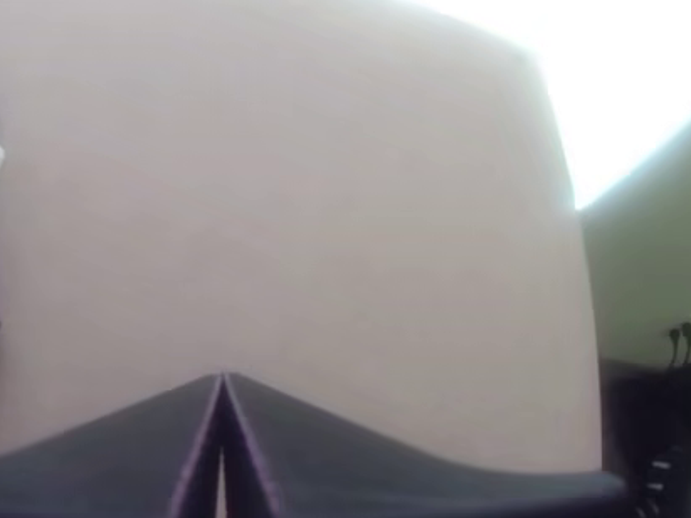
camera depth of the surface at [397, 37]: 32.7 centimetres.
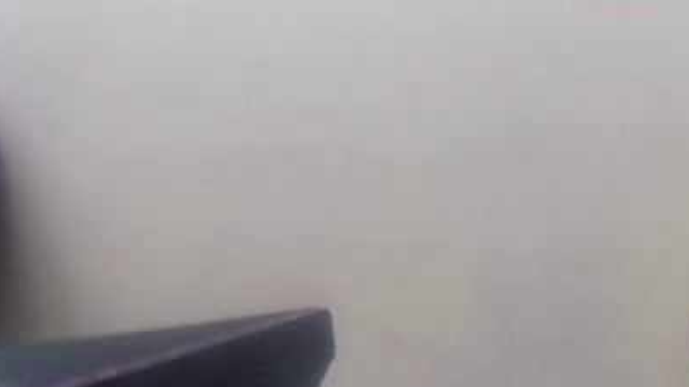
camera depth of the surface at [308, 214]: 29.5 centimetres.
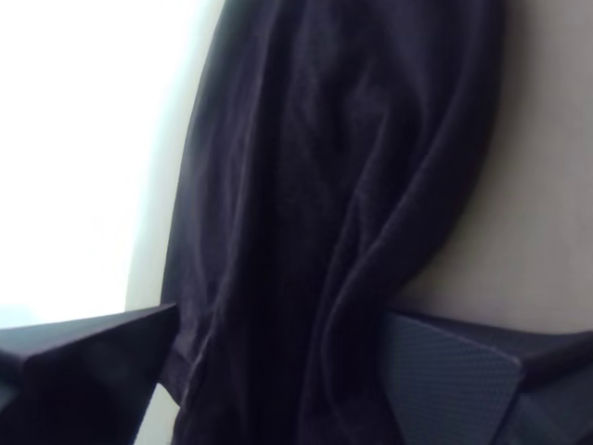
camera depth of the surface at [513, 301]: 6.0 centimetres.
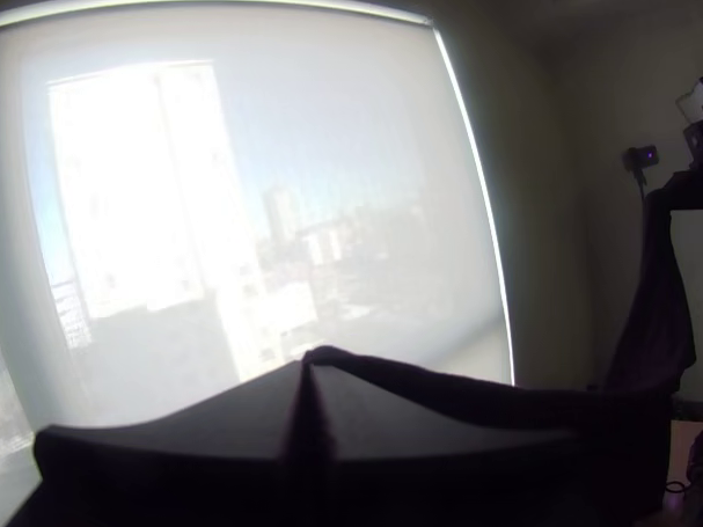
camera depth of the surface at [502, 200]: 135.9 centimetres.
